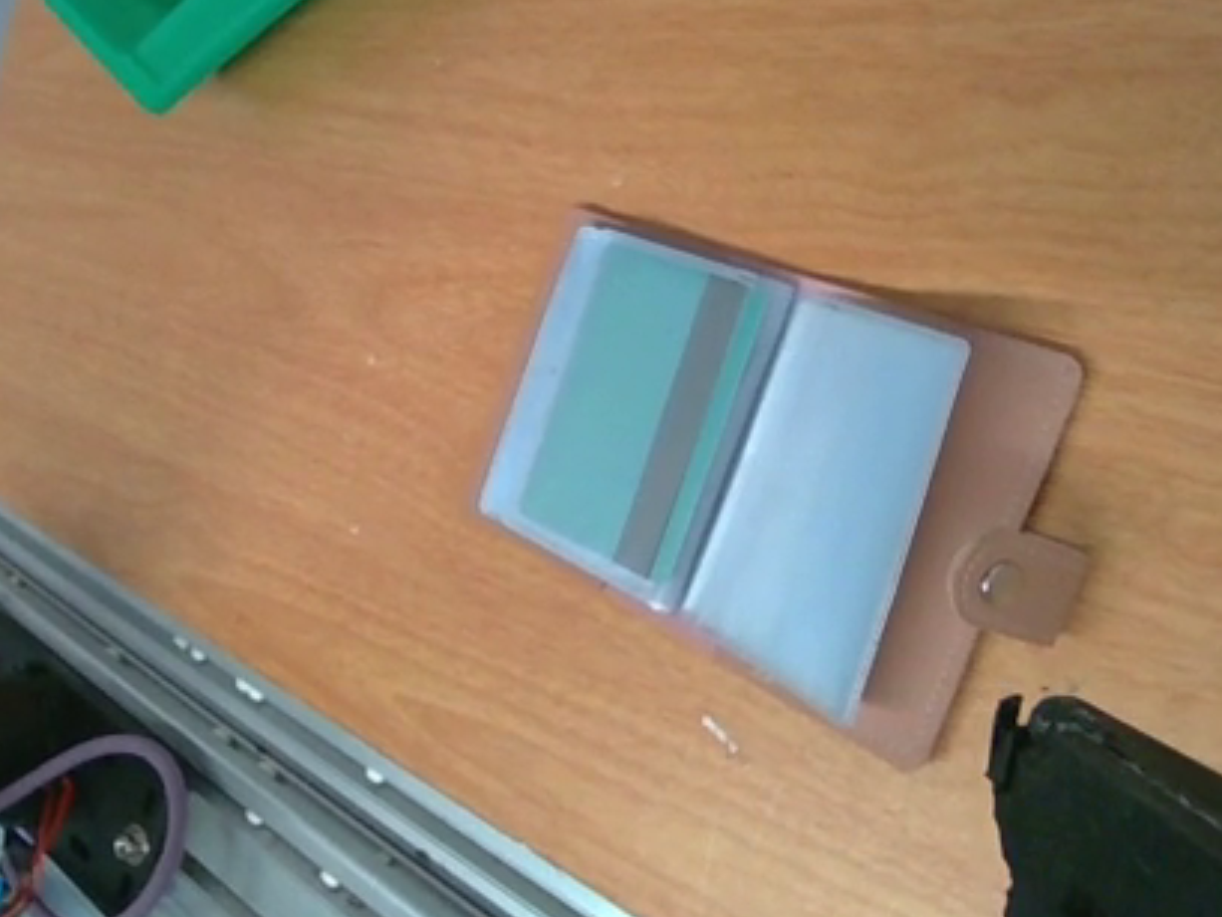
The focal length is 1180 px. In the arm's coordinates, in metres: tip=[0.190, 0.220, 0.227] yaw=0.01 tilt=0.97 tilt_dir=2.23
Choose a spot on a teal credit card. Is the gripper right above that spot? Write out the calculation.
Teal credit card: at (643, 422)
Spot straight below the gripper: (1123, 699)
Gap right in the picture ≈ -0.108 m
Gap up in the picture ≈ 0.073 m
Picture right, in the arm's axes = (cos(yaw), sin(yaw)) = (cos(0.01), sin(0.01)) = (1.000, 0.010)
Picture up, in the arm's axes = (-sin(yaw), cos(yaw)) = (-0.010, 1.000)
Move = gap right × picture right + gap up × picture up = -0.108 × (1.000, 0.010) + 0.073 × (-0.010, 1.000) = (-0.109, 0.072) m
Goal = tip + move = (0.190, 0.220) + (-0.109, 0.072) = (0.081, 0.292) m
Distance to move = √((-0.109)² + 0.072²) = 0.131 m
Lined up (within 0.02 m)? 0.131 ≥ 0.02, so no
